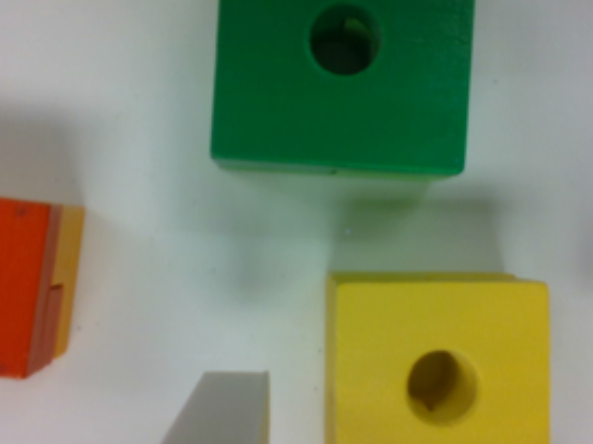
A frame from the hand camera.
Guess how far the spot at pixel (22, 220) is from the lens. It's 0.149 m away.
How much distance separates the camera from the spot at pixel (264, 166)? 0.162 m or so.
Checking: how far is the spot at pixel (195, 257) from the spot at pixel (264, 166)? It's about 0.035 m.
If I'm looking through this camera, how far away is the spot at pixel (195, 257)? The camera is 0.180 m from the spot at pixel (195, 257).
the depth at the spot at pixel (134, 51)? Around 0.180 m.
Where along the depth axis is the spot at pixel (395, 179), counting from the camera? It's 0.171 m away.
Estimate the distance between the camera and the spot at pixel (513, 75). Maybe 0.184 m.
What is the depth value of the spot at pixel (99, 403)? Approximately 0.178 m.
